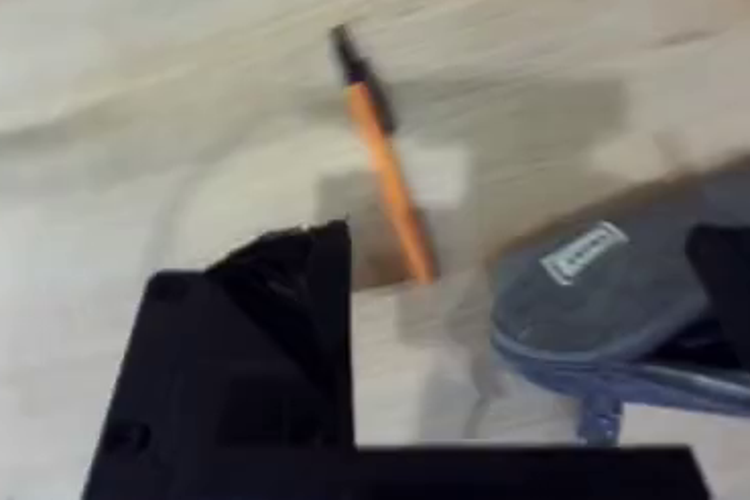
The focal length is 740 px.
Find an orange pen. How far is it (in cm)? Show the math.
Location: (385, 163)
Edge pixels: (341, 25), (427, 283)
Apparent span = √((427 - 341)² + (283 - 25)²) = 272 px
True span ≈ 14.8 cm
Distance from the camera = focal length × true span / apparent span = 740 × 14.8 / 272 = 40.3 cm
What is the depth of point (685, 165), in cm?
39.3
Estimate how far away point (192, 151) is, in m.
0.412
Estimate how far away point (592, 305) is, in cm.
32.5
